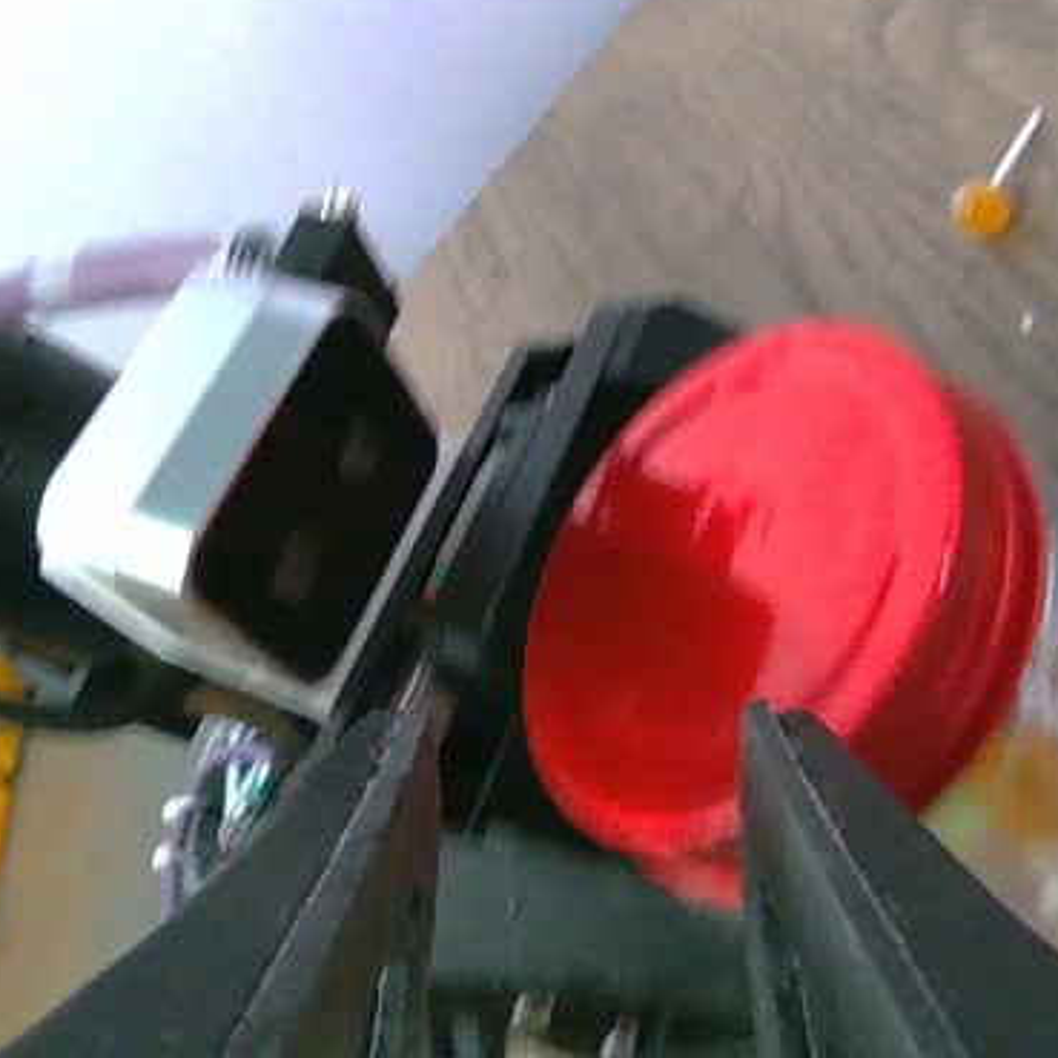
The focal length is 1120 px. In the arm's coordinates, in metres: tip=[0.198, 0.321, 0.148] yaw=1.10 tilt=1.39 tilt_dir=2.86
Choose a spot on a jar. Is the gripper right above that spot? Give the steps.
Jar: at (818, 529)
Spot straight below the gripper: (743, 855)
Error right in the image ≈ 0.015 m
Error up in the image ≈ 0.030 m
Image right, in the arm's axes = (cos(yaw), sin(yaw)) = (cos(1.10), sin(1.10)) = (0.454, 0.891)
Image up, in the arm's axes = (-sin(yaw), cos(yaw)) = (-0.891, 0.454)
Move = error right × image right + error up × image up = 0.015 × (0.454, 0.891) + 0.030 × (-0.891, 0.454) = (-0.020, 0.027) m
Goal = tip + move = (0.198, 0.321) + (-0.020, 0.027) = (0.178, 0.348) m
Distance to move = √((-0.020)² + 0.027²) = 0.034 m
Lined up (within 0.02 m)? 0.034 ≥ 0.02, so no
